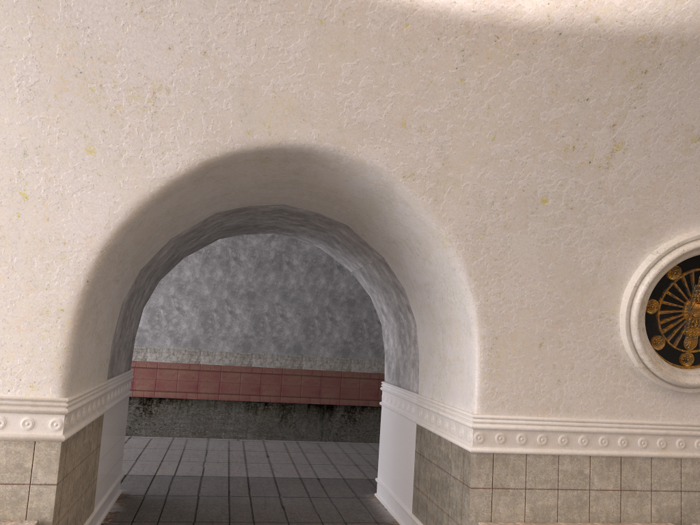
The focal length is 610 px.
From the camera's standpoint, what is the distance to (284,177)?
4.44 meters

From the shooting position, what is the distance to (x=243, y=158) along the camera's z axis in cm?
380

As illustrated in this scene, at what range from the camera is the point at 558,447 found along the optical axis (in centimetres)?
435

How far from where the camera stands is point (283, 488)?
6.69 metres

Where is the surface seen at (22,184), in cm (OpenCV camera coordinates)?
(-192, -45, 355)

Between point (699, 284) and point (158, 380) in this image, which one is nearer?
point (699, 284)

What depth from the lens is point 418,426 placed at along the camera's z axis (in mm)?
5436

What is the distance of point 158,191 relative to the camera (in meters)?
3.68

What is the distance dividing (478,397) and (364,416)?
8450 millimetres

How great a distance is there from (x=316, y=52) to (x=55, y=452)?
9.37 ft

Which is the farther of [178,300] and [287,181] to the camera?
[178,300]

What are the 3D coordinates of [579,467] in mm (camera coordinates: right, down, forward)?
(1653, 1481, 4371)

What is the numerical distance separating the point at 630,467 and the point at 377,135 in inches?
120

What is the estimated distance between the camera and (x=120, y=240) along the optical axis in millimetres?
3889

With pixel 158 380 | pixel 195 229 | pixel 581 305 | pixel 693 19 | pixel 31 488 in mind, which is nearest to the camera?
pixel 693 19

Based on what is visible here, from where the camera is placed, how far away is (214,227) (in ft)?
19.9

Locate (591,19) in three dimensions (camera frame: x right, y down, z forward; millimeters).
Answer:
(1331, -1339, 3339)

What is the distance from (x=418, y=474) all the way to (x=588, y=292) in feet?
7.25

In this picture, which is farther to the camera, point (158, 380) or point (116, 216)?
point (158, 380)

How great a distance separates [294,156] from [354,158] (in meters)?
0.40

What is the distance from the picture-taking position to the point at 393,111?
143 inches

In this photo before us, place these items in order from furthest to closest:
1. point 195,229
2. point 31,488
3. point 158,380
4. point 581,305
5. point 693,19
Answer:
point 158,380 → point 195,229 → point 581,305 → point 31,488 → point 693,19

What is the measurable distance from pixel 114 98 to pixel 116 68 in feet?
0.56
